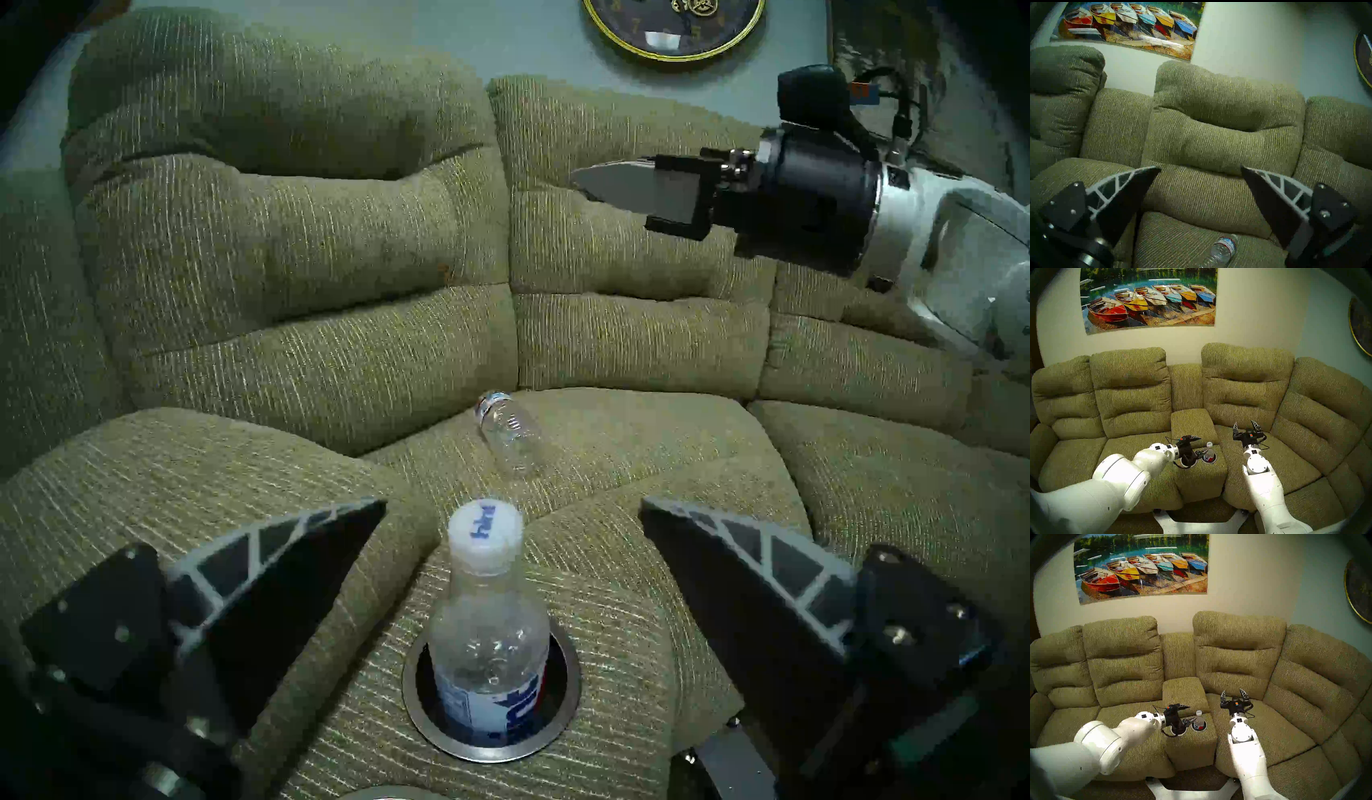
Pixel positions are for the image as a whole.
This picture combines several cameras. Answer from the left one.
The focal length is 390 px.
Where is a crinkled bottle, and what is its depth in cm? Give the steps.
Pixel: (511, 433)
Opposite edges: (488, 445), (534, 421)
Size in the image = sqrt((534 - 488)^2 + (445 - 421)^2) = 52 px
Physical size: about 7.7 cm
Distance = focal length * physical size / size in the image = 390 * 7.7 / 52 = 57.8 cm
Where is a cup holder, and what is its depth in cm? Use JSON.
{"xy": [565, 720], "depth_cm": 19.8}
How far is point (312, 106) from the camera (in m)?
0.465
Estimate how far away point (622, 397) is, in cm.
79.2
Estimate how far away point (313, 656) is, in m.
0.180
